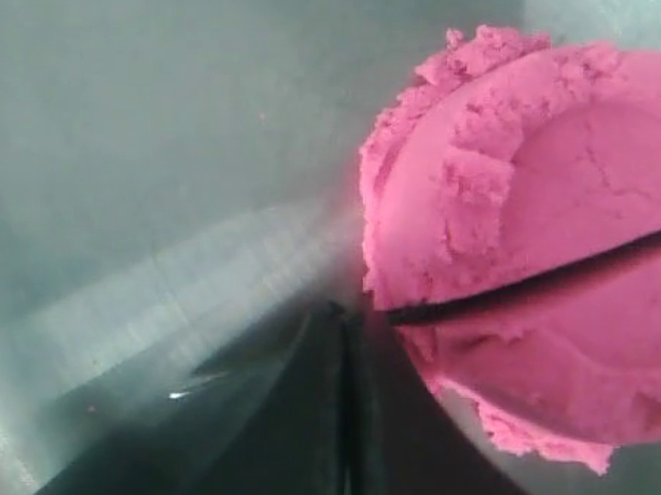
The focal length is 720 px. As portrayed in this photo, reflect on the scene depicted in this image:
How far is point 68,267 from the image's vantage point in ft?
0.42

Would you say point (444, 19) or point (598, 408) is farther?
point (444, 19)

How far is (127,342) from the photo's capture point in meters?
0.13

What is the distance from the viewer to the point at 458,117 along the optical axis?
0.402ft

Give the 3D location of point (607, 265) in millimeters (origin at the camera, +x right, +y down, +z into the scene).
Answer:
(47, 3, 124)

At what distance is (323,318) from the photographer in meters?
0.11

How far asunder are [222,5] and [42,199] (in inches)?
1.94

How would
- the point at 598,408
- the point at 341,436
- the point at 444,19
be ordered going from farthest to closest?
the point at 444,19
the point at 598,408
the point at 341,436

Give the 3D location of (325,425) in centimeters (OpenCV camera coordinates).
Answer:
(-0.1, 2.0, 8.5)

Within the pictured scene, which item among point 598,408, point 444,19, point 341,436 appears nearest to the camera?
point 341,436

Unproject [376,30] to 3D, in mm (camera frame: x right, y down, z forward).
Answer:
(9, -44, 145)

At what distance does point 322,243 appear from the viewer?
139mm

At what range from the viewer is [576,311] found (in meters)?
0.12

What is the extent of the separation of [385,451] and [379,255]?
5.5cm

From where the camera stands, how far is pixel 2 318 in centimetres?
12.3

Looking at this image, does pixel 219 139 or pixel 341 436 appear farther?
pixel 219 139

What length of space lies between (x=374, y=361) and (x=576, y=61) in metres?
0.06

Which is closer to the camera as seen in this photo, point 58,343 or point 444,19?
point 58,343

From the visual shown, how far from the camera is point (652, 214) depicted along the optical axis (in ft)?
0.40

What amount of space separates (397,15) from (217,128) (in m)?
0.04

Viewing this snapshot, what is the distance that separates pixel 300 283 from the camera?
0.14 metres

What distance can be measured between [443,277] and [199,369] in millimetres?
46

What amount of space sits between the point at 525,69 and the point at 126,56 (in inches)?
2.83
